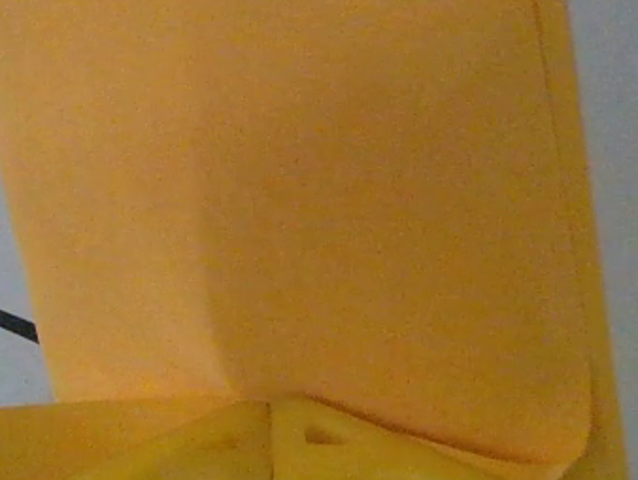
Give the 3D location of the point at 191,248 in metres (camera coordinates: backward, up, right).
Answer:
(-0.099, -0.001, -0.017)

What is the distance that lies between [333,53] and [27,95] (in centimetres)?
6.5

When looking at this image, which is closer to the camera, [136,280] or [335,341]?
[335,341]

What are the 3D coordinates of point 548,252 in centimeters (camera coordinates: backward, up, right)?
(-6.8, -0.1, 2.0)

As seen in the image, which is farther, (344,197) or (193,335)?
(193,335)

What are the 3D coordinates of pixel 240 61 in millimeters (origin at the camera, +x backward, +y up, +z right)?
(-85, 21, -9)

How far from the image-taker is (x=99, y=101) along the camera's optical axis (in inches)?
4.13

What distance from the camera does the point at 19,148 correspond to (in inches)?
4.84

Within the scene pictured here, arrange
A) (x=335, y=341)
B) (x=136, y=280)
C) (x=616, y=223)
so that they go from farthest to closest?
(x=136, y=280) > (x=335, y=341) > (x=616, y=223)

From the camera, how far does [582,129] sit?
63 mm

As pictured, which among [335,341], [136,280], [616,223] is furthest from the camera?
[136,280]

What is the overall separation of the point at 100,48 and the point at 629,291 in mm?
74

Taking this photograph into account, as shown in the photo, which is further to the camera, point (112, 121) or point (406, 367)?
point (112, 121)

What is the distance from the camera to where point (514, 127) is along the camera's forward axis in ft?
0.217

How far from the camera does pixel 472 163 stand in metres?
0.070

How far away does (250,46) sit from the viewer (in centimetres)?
8.3

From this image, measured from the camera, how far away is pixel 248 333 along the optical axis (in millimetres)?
96

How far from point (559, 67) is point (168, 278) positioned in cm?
6.2

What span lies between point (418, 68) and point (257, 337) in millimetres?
41

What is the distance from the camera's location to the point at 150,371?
113mm

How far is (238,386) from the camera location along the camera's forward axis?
0.101 m

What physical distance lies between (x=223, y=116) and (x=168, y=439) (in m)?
0.037
